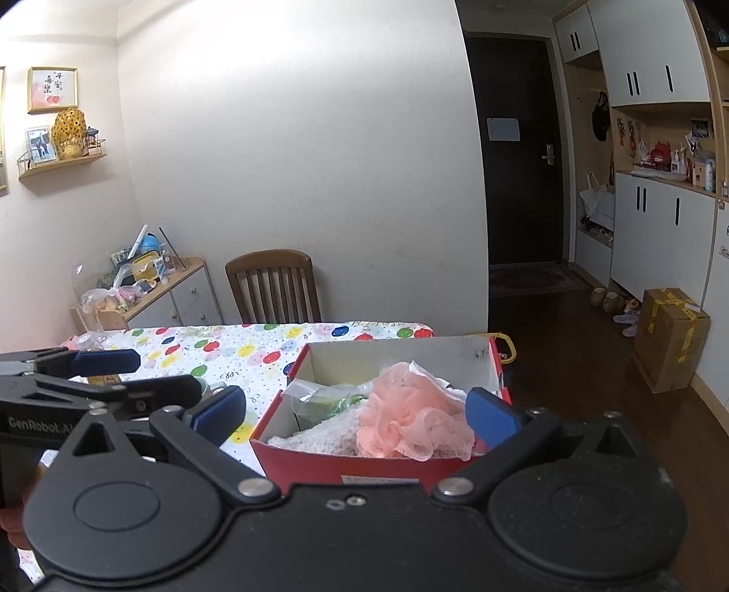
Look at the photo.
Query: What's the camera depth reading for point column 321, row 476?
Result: 31.1 cm
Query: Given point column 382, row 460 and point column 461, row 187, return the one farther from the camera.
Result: Point column 461, row 187
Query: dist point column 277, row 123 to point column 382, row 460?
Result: 127.8 cm
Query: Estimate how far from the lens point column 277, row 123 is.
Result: 115.7 cm
